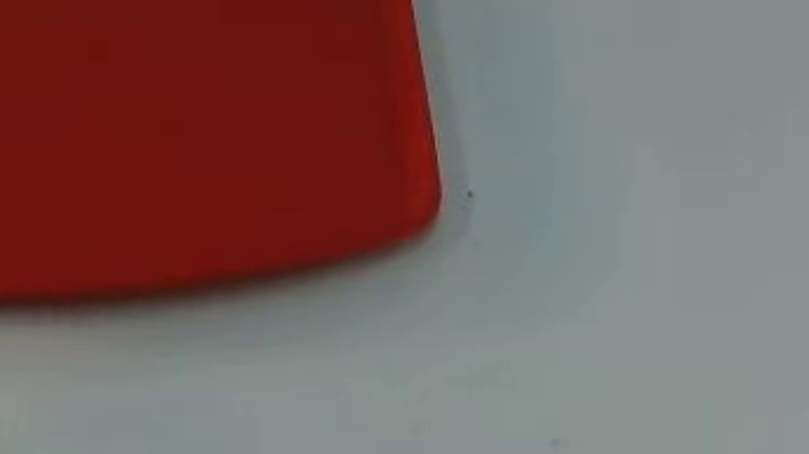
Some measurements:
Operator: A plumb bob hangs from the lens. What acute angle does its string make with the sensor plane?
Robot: 47 degrees
